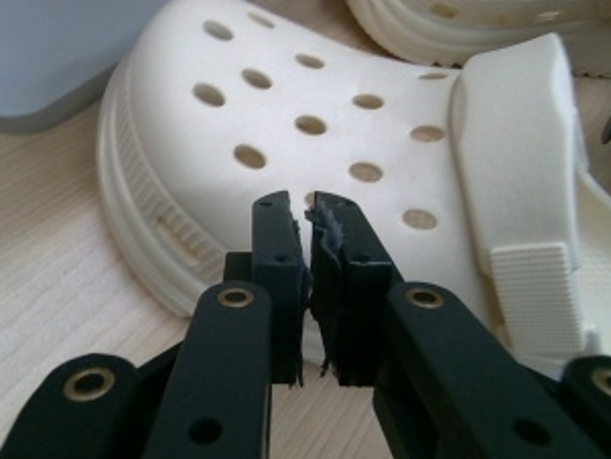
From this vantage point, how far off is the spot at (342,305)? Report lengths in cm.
8.2 centimetres
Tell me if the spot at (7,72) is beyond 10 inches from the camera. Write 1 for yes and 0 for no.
0
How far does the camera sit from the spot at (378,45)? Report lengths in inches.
10.3 inches
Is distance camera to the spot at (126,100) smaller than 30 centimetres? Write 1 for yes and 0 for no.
1
